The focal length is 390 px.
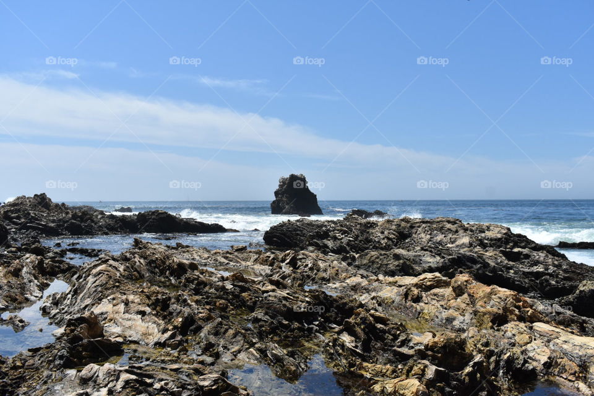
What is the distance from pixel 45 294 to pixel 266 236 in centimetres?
2290

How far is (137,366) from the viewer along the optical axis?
27.2ft

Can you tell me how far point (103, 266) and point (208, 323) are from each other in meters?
7.36

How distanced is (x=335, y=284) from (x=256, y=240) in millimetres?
25517

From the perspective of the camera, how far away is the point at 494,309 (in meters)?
13.3

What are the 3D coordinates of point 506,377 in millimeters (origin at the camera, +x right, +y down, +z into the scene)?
(5212, 4473, 9750)

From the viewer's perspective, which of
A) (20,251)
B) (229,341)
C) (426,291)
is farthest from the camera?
(20,251)

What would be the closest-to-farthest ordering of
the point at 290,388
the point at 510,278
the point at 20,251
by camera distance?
1. the point at 290,388
2. the point at 510,278
3. the point at 20,251

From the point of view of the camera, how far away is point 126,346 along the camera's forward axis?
10648mm

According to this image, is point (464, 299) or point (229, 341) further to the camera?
point (464, 299)

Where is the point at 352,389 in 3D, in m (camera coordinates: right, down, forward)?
(1.28, 4.36, 8.92)

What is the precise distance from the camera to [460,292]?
52.5ft

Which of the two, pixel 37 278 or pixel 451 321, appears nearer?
pixel 451 321

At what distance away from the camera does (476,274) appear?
69.9 feet

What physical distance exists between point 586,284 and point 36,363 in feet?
65.8

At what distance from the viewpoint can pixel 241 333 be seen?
1132 centimetres

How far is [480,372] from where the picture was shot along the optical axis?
30.5ft

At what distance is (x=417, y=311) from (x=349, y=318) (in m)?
3.43

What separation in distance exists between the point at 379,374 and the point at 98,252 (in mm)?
28821

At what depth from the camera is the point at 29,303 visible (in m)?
15.5

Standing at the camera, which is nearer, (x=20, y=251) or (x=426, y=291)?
(x=426, y=291)

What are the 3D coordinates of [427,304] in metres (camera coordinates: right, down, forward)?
(5.24, 4.25, 15.70)

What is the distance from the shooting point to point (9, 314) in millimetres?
13703
